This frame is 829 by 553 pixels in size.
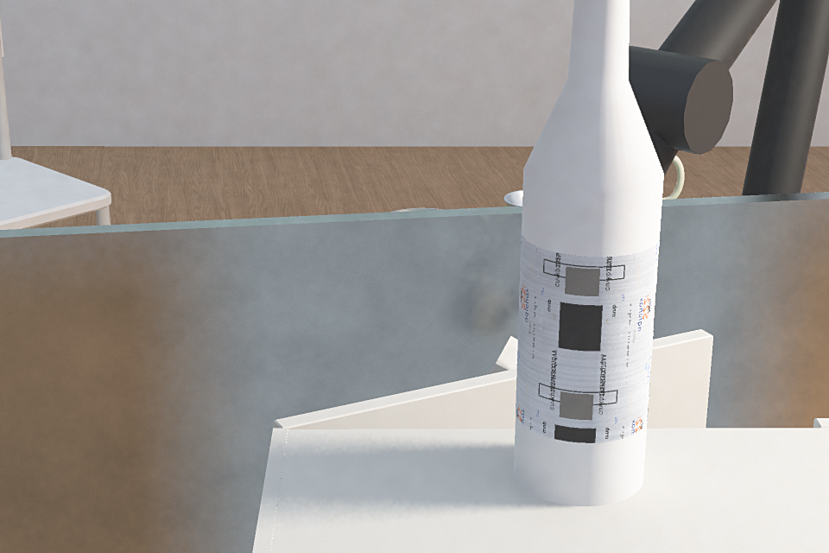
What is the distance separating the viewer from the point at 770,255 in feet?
4.36

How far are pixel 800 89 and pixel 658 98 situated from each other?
0.38 metres

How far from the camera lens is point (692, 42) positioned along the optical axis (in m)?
1.20

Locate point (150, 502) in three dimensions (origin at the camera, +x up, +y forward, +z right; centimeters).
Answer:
(-20.3, 131.4, -23.7)

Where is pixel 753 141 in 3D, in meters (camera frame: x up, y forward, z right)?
(0.140, 1.512, 0.351)

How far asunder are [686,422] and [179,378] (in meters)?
0.45

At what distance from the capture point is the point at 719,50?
120.4 cm

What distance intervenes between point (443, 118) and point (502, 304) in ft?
12.74

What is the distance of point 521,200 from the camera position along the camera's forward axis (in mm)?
2144

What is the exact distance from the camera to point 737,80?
16.765 ft

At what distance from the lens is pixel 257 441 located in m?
1.31

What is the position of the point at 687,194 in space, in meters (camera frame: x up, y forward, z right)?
(0.260, 4.655, 0.871)

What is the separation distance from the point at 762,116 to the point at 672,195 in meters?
0.61

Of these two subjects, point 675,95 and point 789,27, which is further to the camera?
point 789,27

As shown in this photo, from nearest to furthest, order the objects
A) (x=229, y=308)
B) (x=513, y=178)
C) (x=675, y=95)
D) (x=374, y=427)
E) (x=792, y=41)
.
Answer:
(x=374, y=427)
(x=675, y=95)
(x=229, y=308)
(x=792, y=41)
(x=513, y=178)

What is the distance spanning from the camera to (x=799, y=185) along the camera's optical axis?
1501mm

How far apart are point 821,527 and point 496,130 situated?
4402 mm

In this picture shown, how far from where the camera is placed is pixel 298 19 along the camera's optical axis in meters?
5.01

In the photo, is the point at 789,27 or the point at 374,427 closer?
the point at 374,427

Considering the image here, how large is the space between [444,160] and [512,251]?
3744 mm

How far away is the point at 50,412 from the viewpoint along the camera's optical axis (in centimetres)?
126.8

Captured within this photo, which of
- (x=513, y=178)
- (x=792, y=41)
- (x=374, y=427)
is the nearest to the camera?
(x=374, y=427)
